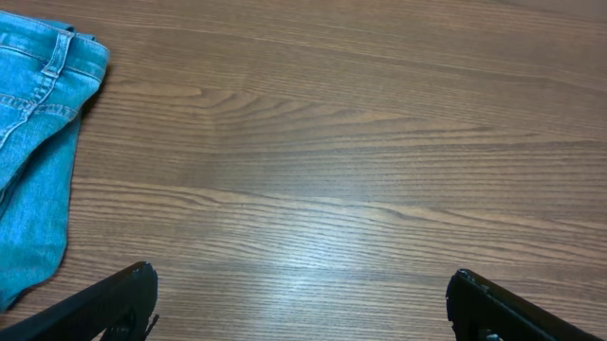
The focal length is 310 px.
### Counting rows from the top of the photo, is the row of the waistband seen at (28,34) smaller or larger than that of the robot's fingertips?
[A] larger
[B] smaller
B

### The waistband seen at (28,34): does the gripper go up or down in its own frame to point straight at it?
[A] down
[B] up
B

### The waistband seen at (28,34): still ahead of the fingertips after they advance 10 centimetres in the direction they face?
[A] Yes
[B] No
A

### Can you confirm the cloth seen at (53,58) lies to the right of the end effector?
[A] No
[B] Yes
A

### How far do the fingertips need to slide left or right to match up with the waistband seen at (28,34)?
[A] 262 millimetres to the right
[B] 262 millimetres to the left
B

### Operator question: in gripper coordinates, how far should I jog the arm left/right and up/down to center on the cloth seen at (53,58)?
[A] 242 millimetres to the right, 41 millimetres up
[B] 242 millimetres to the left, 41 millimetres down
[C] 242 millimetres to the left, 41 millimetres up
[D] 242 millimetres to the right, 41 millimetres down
C

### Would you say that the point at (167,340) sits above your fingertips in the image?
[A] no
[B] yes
A

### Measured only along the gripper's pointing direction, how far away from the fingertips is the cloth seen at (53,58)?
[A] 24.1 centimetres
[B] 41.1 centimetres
A

